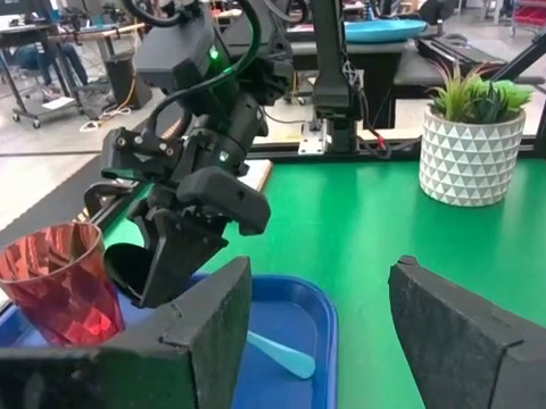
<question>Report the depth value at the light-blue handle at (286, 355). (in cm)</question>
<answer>34.9</answer>
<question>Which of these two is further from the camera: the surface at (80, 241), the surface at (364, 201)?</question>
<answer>surface at (364, 201)</answer>
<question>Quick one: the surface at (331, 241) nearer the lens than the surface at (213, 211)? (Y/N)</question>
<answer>N.</answer>
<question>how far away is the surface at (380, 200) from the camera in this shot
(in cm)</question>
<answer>61.0</answer>
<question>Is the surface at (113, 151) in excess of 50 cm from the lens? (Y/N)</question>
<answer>N.</answer>
